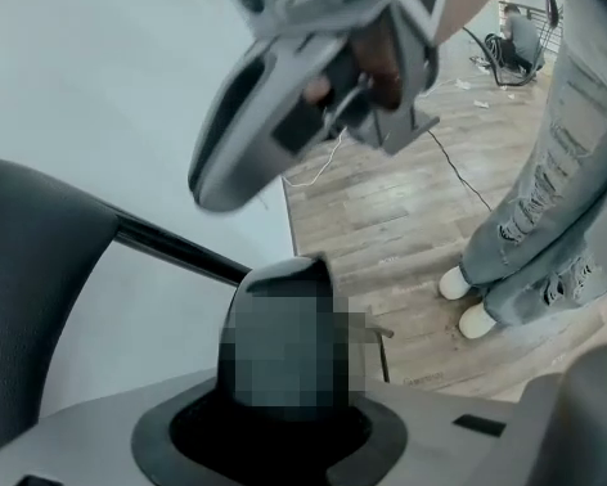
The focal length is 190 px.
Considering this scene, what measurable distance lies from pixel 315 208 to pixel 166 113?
809mm

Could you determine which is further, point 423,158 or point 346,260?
point 423,158

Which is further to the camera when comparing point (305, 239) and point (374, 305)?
point (305, 239)

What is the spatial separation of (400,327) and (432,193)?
66.6 cm

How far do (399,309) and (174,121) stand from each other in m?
0.852

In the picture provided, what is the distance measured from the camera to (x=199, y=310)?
0.272 m

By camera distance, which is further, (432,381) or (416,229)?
(416,229)

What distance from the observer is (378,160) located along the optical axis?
113.0cm

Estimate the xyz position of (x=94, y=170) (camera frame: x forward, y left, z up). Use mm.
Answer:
(142, 231, 96)

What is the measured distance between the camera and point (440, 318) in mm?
609

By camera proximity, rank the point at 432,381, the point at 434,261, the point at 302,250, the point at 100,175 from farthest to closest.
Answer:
the point at 302,250, the point at 434,261, the point at 432,381, the point at 100,175

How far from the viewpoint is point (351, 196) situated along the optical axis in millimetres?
1018

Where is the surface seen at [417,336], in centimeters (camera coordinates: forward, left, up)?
(59.9, -40.8, -30.6)

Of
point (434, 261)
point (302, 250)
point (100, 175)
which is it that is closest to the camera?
point (100, 175)

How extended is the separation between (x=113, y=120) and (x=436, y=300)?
96.0 centimetres

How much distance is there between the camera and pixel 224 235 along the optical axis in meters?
0.386

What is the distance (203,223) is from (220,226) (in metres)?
0.054

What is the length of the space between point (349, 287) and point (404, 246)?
292 mm

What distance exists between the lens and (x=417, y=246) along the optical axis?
2.556 feet

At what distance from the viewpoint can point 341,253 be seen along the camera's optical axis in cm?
84.8

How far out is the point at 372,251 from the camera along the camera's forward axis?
81.9 cm

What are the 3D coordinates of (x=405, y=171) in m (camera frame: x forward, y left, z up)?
(1.029, -0.563, 0.396)

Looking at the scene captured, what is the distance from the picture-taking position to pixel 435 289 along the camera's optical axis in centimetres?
66.8
